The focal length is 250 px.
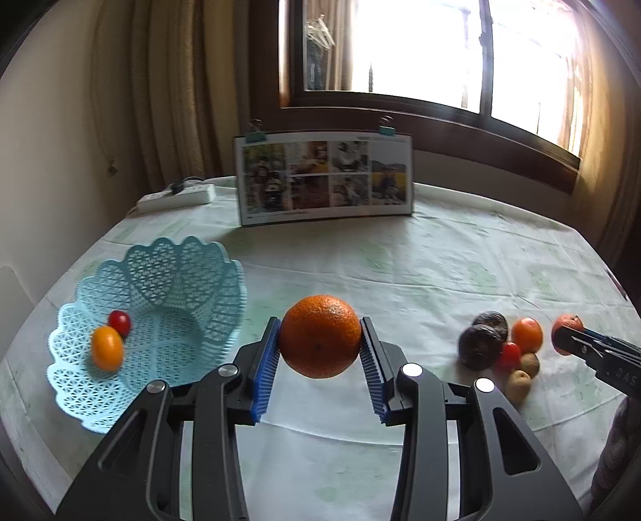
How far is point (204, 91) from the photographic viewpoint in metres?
0.567

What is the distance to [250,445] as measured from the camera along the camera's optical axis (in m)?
0.132

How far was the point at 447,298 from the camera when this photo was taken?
0.246 meters

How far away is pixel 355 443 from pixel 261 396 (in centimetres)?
11.3

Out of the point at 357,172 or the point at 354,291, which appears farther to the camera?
the point at 357,172

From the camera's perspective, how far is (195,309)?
0.227 meters

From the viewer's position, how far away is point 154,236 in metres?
0.353

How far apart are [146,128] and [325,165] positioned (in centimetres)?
69.6

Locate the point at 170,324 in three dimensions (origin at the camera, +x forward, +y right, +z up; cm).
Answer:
(21.0, -14.9, -6.2)

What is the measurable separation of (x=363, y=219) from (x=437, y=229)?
0.125m

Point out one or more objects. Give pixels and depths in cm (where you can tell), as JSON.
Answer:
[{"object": "tabletop", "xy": [400, 265], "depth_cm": 29.4}, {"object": "blue basket", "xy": [168, 277], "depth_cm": 24.2}, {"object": "red cherry tomato", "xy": [119, 323], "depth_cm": 18.2}, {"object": "small orange tomato", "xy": [107, 348]}]

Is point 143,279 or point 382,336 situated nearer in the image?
point 382,336

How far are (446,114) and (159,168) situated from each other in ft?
3.352

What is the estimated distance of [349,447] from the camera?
133 millimetres

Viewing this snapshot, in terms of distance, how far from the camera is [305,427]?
14.6 cm

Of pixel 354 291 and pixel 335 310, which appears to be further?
pixel 354 291

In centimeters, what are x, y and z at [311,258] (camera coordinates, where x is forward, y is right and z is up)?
(30.5, -0.8, 0.5)

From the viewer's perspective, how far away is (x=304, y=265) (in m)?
0.295
